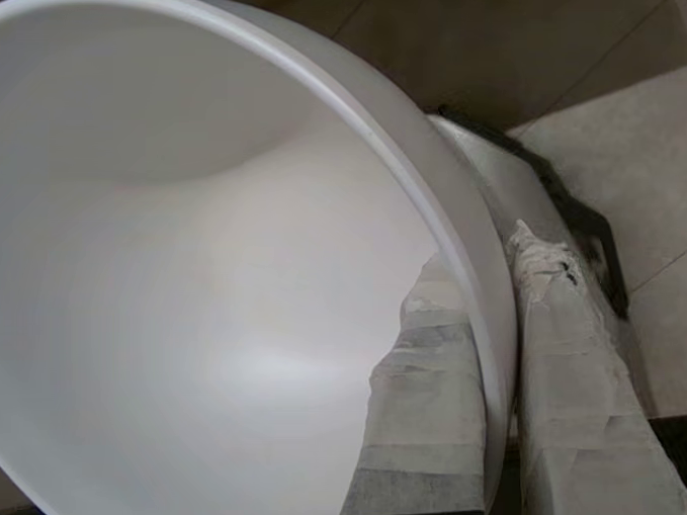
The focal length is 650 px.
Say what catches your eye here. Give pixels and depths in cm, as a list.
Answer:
- dish (175, 281): 16.3 cm

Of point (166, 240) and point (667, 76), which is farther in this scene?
point (667, 76)

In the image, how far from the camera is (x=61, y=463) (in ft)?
0.494

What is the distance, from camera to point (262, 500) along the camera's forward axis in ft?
0.503

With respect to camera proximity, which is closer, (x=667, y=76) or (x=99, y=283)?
(x=99, y=283)

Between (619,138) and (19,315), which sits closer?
(19,315)

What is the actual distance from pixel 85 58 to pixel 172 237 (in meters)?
0.050

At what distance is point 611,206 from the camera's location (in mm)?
1040

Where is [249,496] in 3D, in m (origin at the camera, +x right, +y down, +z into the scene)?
(-0.021, 0.056, 0.154)

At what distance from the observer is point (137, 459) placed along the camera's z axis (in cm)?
15.5

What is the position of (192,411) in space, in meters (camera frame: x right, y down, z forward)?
(-0.035, 0.037, 0.161)

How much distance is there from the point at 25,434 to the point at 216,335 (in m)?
0.045

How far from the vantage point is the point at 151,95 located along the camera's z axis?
13.4 cm

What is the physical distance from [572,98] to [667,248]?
11.74 inches

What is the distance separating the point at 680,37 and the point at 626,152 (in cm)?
18.4

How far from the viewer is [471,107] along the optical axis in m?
1.061

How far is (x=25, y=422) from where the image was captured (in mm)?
152

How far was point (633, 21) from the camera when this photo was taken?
3.081 ft
